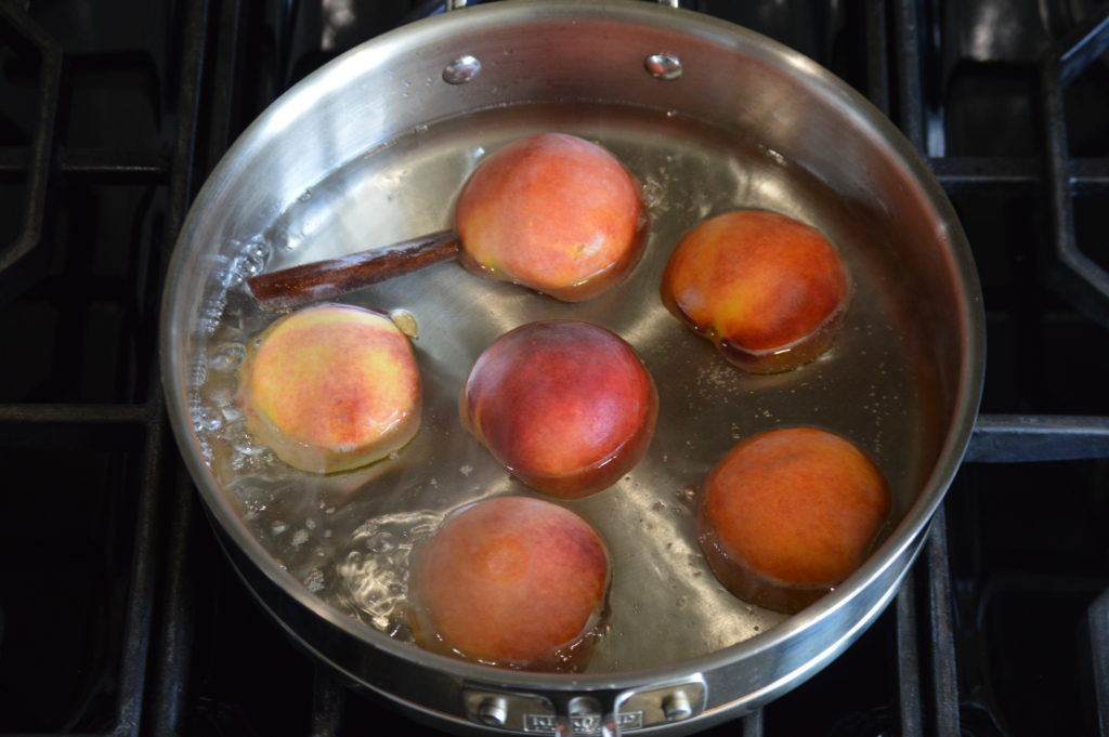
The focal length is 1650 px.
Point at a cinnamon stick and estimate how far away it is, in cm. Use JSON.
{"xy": [351, 271], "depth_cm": 60.7}
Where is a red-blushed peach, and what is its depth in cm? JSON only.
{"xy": [510, 586], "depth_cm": 52.7}
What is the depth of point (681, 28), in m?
0.615
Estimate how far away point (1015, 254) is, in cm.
63.9
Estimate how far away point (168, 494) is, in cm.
57.6
